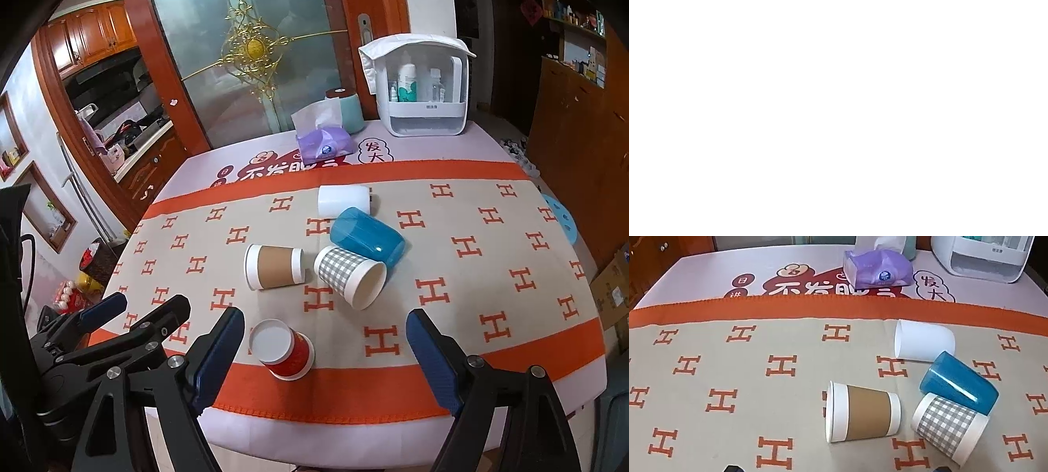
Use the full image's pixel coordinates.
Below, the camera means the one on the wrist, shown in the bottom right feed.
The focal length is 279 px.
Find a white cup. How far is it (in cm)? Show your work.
Location: (923, 340)
Edge pixels: (922, 362), (927, 322)
Size in pixels = √((927 − 922)² + (362 − 322)²) = 40 px
Physical size ≈ 6.5 cm
Distance = focal length × physical size ÷ size in pixels = 279 × 6.5 ÷ 40 = 45.3 cm
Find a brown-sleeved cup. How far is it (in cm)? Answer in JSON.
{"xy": [862, 416], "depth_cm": 32.4}
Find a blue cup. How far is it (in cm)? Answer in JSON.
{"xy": [959, 386], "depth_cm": 35.6}
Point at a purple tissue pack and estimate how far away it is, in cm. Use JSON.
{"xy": [877, 272], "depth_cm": 56.1}
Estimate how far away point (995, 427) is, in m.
0.378
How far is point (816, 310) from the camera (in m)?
0.534
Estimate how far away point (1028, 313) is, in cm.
57.9
